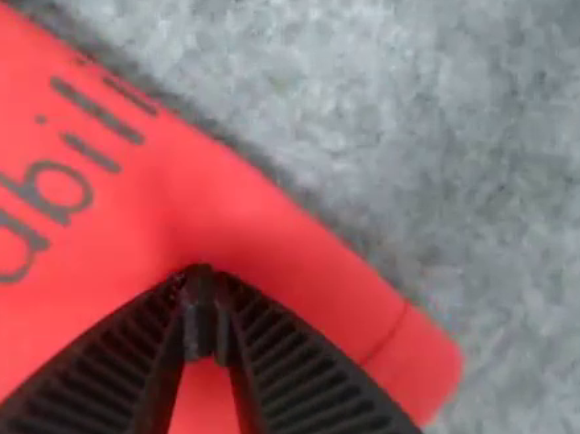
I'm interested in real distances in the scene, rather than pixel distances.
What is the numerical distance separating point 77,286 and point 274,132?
0.161 ft

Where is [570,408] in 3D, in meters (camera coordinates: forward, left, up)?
(0.160, -0.071, -0.049)

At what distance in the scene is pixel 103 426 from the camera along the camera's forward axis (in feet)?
0.284

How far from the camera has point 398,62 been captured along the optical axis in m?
0.122

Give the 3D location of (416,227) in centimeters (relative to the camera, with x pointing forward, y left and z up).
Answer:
(13.4, -2.8, -0.2)

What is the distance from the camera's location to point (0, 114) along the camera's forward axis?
101 mm

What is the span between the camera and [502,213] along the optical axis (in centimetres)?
13.8

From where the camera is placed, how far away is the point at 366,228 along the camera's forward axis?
0.131 m

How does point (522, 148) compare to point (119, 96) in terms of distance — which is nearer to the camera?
point (119, 96)

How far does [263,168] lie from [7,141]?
4.8 cm

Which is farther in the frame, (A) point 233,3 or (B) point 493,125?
(B) point 493,125

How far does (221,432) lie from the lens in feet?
0.434

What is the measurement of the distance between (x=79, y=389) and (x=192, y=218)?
3.8 cm

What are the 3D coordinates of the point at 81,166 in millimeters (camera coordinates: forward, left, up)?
(107, 38, 9)

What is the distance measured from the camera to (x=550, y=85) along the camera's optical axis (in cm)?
13.2

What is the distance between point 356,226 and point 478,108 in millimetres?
36

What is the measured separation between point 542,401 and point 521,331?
0.022 meters

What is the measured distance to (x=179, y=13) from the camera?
109 millimetres

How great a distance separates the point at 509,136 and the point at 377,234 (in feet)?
0.117

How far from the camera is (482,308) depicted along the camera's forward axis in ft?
0.474

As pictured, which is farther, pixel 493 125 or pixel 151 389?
pixel 493 125
